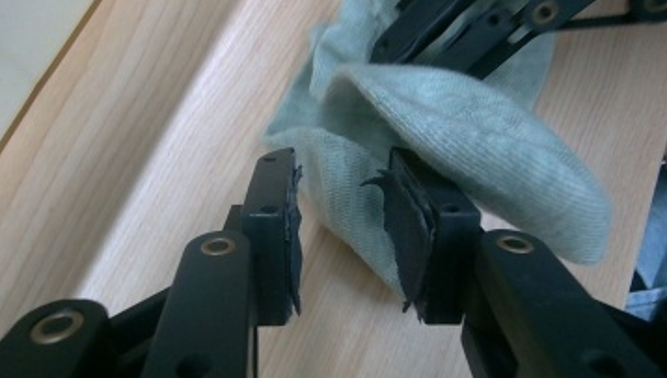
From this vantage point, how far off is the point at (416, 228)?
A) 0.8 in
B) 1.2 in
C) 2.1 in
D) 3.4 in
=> D) 3.4 in
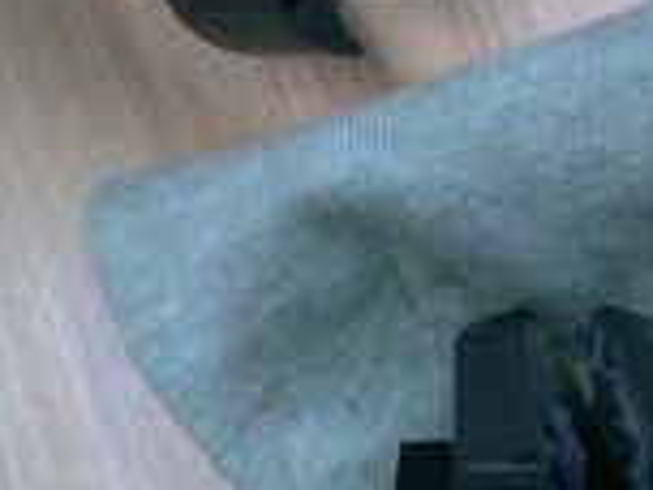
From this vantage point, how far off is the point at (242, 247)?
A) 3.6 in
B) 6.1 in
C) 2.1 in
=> A) 3.6 in
